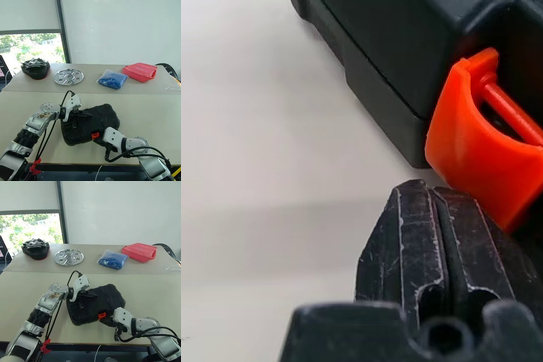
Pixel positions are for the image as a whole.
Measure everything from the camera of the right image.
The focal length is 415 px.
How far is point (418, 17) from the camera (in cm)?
8.3
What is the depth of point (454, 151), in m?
0.085
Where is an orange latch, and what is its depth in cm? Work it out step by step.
Position in the image: (498, 160)
Endpoints: (449, 184), (520, 107)
Apparent size = sqrt((520 - 449)^2 + (184 - 107)^2) = 105 px
Physical size: about 2.2 cm
Distance from the camera = focal length * physical size / apparent size = 415 * 2.2 / 105 = 8.7 cm
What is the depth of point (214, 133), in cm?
12.6
